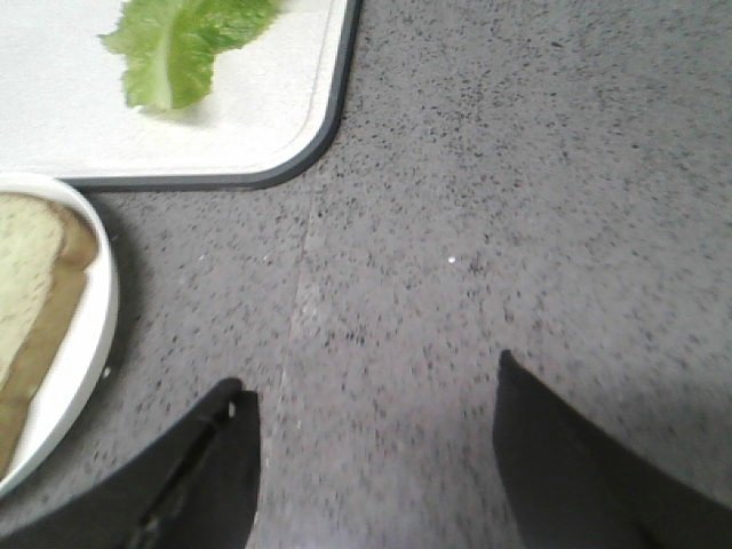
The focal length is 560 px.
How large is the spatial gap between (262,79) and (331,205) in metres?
0.096

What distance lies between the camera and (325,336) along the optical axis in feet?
0.831

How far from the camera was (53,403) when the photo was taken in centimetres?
26.0

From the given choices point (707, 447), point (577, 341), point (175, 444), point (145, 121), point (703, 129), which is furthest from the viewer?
point (145, 121)

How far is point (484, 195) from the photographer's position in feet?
0.874

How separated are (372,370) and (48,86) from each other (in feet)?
0.960

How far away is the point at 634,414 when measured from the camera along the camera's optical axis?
0.692 feet

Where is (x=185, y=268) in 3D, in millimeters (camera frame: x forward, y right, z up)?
(287, -90, -4)

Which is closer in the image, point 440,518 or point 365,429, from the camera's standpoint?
point 440,518

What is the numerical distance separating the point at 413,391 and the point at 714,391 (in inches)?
4.37

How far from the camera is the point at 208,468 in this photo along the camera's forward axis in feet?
0.285

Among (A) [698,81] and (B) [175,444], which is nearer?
(B) [175,444]

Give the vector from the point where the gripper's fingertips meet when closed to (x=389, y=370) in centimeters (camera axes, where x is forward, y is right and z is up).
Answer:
(12.3, 0.9, -1.4)

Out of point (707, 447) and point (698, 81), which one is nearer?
point (707, 447)

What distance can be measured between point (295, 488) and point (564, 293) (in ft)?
0.447

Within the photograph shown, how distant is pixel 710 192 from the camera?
0.242 metres

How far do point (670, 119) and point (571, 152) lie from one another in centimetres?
4.6

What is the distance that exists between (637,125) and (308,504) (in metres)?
0.222

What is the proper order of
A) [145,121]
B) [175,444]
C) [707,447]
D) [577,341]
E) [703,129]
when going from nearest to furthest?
1. [175,444]
2. [707,447]
3. [577,341]
4. [703,129]
5. [145,121]

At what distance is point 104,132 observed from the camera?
1.107 feet

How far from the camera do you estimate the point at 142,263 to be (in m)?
0.294

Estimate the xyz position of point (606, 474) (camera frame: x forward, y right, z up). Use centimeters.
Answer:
(7.5, 3.2, -2.8)

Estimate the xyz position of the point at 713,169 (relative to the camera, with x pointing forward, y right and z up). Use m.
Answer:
(0.246, 0.152, 0.040)

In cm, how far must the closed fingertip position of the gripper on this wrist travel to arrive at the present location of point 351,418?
12.3

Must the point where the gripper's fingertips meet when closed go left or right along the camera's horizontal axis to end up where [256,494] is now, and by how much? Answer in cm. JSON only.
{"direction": "left", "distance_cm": 2.4}

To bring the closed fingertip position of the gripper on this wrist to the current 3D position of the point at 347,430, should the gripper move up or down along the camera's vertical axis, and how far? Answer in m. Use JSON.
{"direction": "down", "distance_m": 0.038}

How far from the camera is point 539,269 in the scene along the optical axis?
244mm
